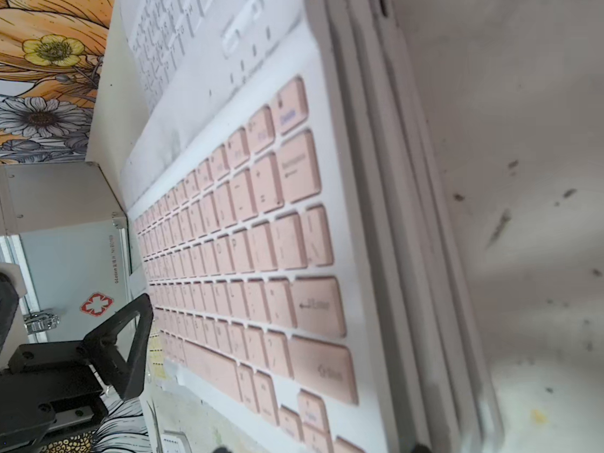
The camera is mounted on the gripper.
The camera is separated from pixel (586, 424) by 9 cm.
Pixel (242, 323) has a depth from the camera of 14 cm.
Looking at pixel (305, 423) and pixel (323, 88), what sits nearer the lens is pixel (323, 88).
Looking through the camera, pixel (174, 150) is about 18 cm away.
A straight line from pixel (174, 150) to pixel (469, 405) would be 16 cm long.
The range from the camera to pixel (469, 405) is 9 cm.
The real-world distance between pixel (242, 323) and pixel (586, 424) is approximately 11 cm.
